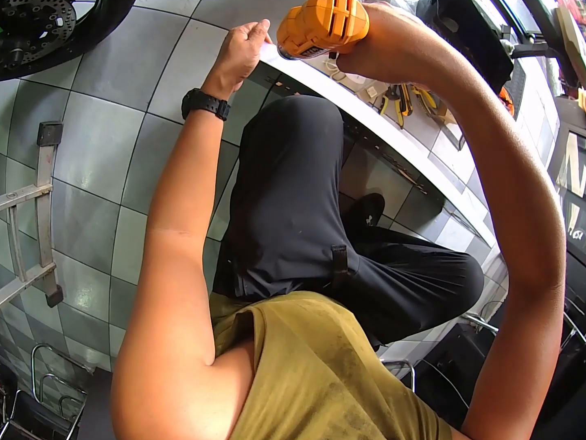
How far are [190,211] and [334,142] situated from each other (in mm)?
230

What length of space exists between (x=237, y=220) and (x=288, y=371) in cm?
24.8

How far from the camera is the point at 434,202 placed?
90.8 centimetres

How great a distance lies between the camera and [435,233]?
99.4 cm

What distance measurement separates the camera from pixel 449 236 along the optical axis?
3.342ft

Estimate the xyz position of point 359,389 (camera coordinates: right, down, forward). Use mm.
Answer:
(68, 164, 197)

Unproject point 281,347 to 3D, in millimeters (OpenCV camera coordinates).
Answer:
(-8, 114, 203)

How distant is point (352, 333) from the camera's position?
13.05 inches

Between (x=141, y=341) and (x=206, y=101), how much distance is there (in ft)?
0.97

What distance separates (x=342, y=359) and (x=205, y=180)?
0.28 metres

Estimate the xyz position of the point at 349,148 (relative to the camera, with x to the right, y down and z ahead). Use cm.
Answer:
(17.6, -22.1, 73.7)

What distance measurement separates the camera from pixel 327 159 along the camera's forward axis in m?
0.36

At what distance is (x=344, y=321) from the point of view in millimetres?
344

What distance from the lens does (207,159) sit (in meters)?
0.32

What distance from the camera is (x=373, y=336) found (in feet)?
1.52

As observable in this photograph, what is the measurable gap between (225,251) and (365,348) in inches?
10.56

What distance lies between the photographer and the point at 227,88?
30.7cm
